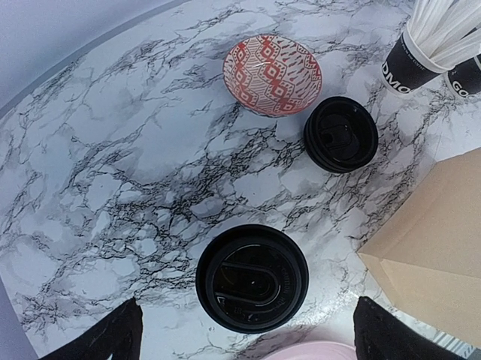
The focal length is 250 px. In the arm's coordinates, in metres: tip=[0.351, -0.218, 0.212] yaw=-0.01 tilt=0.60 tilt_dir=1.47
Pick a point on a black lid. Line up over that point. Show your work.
Black lid: pixel (252, 275)
Going straight down, the gripper lands at: (240, 277)
Error right in the image ≈ 0.009 m
Error up in the image ≈ 0.002 m
Image right, in the arm's axes = (cos(yaw), sin(yaw)) = (cos(-0.01), sin(-0.01)) = (1.000, -0.010)
Image up, in the arm's axes = (-sin(yaw), cos(yaw)) = (0.010, 1.000)
Move = error right × image right + error up × image up = 0.009 × (1.000, -0.010) + 0.002 × (0.010, 1.000) = (0.009, 0.002) m
New position = tip + move = (0.351, -0.218) + (0.009, 0.002) = (0.360, -0.216) m
Distance to move = √(0.009² + 0.002²) = 0.009 m
Already lined up (within 0.02 m)? 0.009 < 0.02, so yes
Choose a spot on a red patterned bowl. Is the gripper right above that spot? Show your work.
Red patterned bowl: pixel (273, 76)
Going straight down, the gripper lands at: (240, 277)
Error right in the image ≈ 0.051 m
Error up in the image ≈ 0.235 m
Image right, in the arm's axes = (cos(yaw), sin(yaw)) = (cos(-0.01), sin(-0.01)) = (1.000, -0.010)
Image up, in the arm's axes = (-sin(yaw), cos(yaw)) = (0.010, 1.000)
Move = error right × image right + error up × image up = 0.051 × (1.000, -0.010) + 0.235 × (0.010, 1.000) = (0.053, 0.234) m
New position = tip + move = (0.351, -0.218) + (0.053, 0.234) = (0.404, 0.016) m
Distance to move = √(0.053² + 0.234²) = 0.240 m
Lined up (within 0.02 m)? 0.240 ≥ 0.02, so no
